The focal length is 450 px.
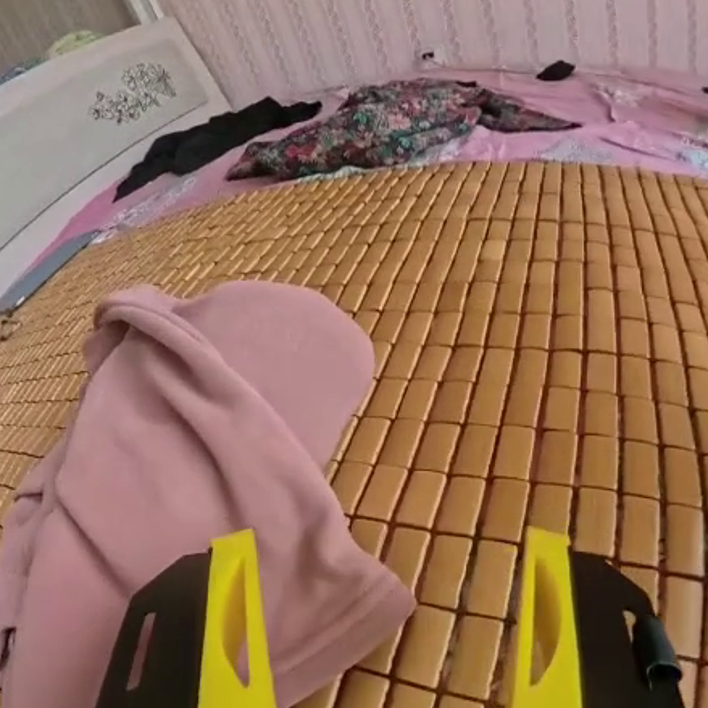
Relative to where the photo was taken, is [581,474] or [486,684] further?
[581,474]

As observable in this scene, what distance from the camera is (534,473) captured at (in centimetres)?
24.6

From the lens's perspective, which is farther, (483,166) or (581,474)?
(483,166)

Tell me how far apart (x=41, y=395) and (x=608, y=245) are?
2.259 ft

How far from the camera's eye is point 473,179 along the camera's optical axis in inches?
24.00

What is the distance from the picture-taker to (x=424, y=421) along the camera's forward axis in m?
0.30

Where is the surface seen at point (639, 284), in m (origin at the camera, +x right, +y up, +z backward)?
(0.241, 0.077, -0.361)

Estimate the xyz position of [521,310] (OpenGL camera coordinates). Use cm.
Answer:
(13.6, 4.2, -37.2)

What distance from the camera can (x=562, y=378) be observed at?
0.30 m

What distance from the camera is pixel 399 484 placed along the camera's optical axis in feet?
0.87

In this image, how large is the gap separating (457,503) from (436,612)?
0.07 meters

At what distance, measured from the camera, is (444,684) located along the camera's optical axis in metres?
0.17

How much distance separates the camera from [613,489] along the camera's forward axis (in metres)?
0.22

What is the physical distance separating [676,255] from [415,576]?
0.40m

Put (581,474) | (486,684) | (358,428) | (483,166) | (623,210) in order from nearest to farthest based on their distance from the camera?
(486,684)
(581,474)
(358,428)
(623,210)
(483,166)

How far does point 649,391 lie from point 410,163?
579 millimetres

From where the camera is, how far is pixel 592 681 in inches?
2.21

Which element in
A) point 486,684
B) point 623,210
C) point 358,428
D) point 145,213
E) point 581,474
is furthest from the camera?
point 145,213

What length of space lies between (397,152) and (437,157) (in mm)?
66

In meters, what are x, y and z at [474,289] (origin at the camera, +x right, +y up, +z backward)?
(0.104, 0.060, -0.405)

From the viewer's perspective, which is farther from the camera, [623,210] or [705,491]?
[623,210]

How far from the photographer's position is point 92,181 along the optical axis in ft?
4.47

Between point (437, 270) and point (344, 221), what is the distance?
200mm
